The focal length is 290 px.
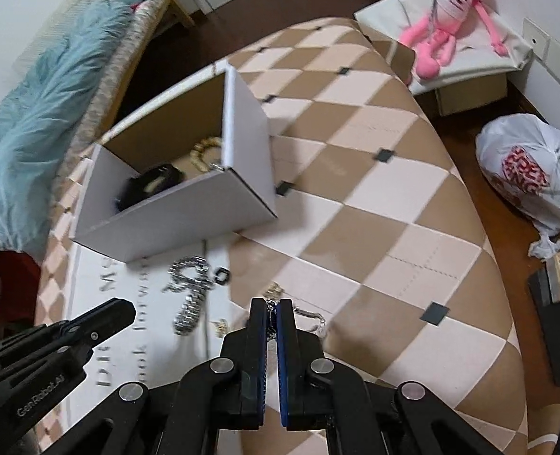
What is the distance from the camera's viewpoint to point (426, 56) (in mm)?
469

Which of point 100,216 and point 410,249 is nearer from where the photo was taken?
point 410,249

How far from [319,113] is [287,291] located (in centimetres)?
16.1

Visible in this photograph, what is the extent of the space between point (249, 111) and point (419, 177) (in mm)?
143

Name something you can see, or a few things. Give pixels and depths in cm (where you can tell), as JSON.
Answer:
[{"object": "pink plush toy", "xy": [449, 4]}, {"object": "plastic bag", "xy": [530, 175]}, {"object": "thin silver bracelet", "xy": [309, 316]}, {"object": "teal blanket", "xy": [49, 137], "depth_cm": 48.7}, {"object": "white cardboard box", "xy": [178, 218], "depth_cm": 20.9}]

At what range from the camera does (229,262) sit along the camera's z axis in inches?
8.91

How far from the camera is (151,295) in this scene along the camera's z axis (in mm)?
246

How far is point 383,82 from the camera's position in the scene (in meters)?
0.24

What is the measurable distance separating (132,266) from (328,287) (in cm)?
20.1

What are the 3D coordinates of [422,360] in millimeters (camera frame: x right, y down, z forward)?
(83, 77, 143)

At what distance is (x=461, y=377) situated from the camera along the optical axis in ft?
0.42

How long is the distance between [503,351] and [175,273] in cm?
25.5

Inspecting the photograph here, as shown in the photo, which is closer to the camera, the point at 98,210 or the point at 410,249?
the point at 410,249

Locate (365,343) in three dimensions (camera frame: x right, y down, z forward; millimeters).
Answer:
(52, 70, 162)

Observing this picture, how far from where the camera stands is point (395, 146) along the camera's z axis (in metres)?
0.21

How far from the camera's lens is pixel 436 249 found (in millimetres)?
166

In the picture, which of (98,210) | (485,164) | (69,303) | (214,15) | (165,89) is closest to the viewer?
(98,210)

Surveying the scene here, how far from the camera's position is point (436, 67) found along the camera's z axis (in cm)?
45.8
